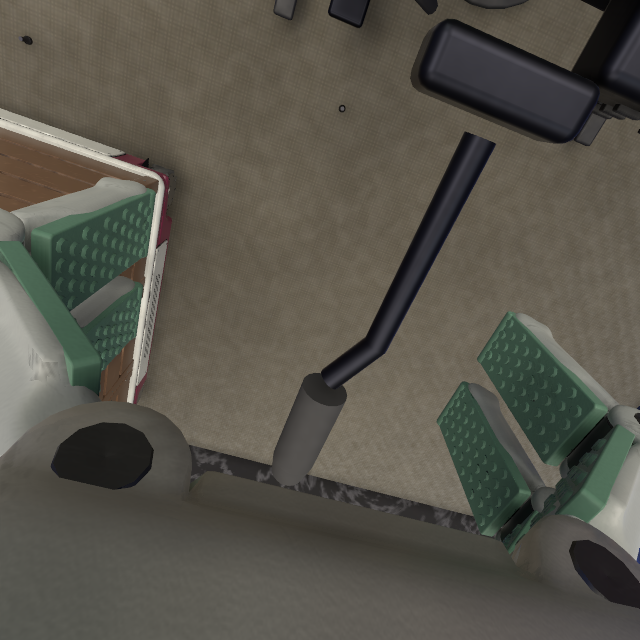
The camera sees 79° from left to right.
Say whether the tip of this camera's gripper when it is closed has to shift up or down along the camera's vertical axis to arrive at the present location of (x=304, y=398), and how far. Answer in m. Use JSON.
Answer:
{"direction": "down", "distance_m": 0.057}

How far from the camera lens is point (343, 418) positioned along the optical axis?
1.332 meters

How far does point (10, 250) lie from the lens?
0.201 ft

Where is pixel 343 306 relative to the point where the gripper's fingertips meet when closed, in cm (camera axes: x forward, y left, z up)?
(99.7, -6.9, 4.0)

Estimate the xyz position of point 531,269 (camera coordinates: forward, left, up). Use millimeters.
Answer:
(1062, -578, 138)

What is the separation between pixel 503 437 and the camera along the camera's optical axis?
0.116 meters

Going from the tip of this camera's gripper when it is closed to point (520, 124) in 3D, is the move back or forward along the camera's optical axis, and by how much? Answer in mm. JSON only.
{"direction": "forward", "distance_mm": 67}

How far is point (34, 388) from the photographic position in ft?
0.148

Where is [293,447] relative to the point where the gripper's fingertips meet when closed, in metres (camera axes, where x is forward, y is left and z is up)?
(0.175, 0.020, -0.099)

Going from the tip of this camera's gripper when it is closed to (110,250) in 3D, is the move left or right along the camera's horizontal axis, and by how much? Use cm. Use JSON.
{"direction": "left", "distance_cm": 5.0}

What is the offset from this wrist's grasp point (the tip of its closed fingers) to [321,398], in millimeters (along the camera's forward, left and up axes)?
(155, -2, -56)

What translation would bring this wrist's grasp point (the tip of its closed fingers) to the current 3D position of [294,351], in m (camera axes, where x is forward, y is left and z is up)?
(1.075, 0.078, -0.097)

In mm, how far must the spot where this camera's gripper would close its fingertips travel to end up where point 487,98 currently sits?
149

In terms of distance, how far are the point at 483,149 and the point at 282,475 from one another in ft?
0.900

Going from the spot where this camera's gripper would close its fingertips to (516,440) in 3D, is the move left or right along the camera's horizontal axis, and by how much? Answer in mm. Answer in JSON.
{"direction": "right", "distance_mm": 61}

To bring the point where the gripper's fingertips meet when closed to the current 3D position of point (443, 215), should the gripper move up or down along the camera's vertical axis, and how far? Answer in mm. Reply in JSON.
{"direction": "up", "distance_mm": 59}

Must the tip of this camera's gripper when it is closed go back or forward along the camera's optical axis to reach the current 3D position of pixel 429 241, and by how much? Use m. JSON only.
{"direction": "forward", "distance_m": 0.097}

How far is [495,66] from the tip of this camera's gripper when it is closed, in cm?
15.5
